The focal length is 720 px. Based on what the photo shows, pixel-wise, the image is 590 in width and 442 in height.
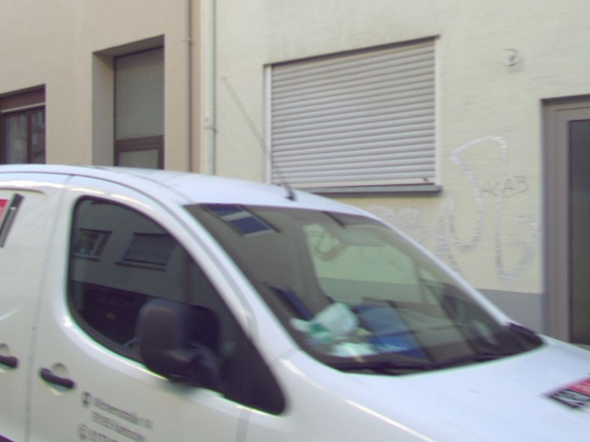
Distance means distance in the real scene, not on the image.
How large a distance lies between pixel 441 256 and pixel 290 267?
2.96ft

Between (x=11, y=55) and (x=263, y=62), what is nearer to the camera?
(x=263, y=62)

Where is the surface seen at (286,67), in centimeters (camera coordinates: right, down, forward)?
(-9, -155, 742)

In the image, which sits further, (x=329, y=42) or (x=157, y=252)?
(x=329, y=42)

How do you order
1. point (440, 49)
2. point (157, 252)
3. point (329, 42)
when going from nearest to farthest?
1. point (157, 252)
2. point (440, 49)
3. point (329, 42)

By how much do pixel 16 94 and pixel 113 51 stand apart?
2.54m

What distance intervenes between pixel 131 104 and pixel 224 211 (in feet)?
25.0

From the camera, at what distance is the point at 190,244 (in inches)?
132

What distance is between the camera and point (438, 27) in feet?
20.5

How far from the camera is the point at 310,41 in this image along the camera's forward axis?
23.4 ft

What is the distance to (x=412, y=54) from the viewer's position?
6.48 m

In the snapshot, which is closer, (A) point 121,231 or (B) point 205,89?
(A) point 121,231

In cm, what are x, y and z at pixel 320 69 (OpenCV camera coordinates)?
(26, -147, 716)

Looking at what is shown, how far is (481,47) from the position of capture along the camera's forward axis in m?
5.98

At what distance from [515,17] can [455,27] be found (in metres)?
0.53

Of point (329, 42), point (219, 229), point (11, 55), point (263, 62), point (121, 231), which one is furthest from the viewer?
point (11, 55)

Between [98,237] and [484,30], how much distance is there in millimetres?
4200

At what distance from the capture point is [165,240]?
3360mm

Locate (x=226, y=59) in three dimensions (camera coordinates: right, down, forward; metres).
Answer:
(-0.75, -1.72, 7.86)

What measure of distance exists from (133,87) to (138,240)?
24.5 feet

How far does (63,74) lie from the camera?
9.99m

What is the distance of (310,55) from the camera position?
23.5ft

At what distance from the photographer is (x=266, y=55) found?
24.4ft
